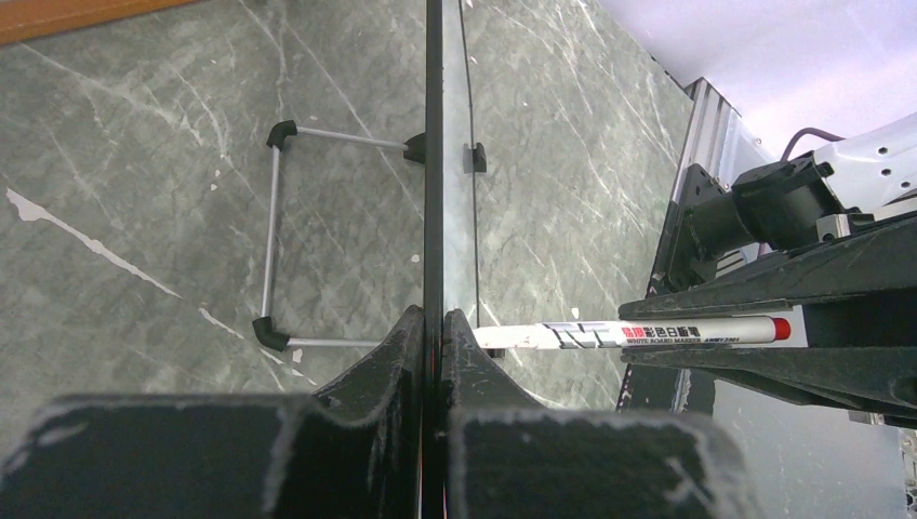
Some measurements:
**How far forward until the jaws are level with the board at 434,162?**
approximately 0.032 metres

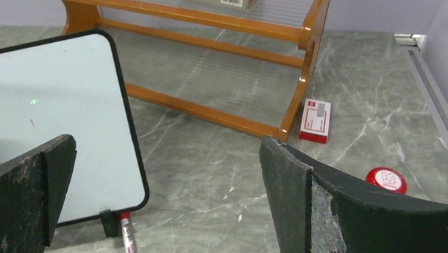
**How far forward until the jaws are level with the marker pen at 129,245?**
approximately 0.027 metres

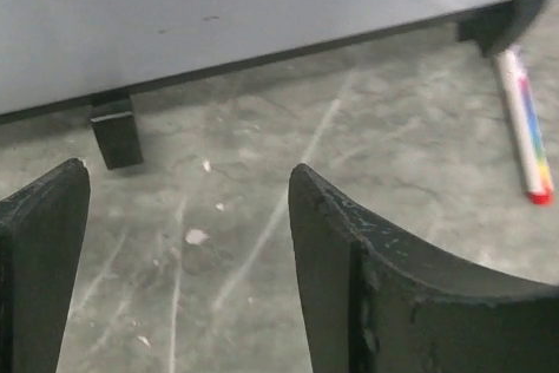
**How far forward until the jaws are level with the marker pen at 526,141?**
approximately 0.059 metres

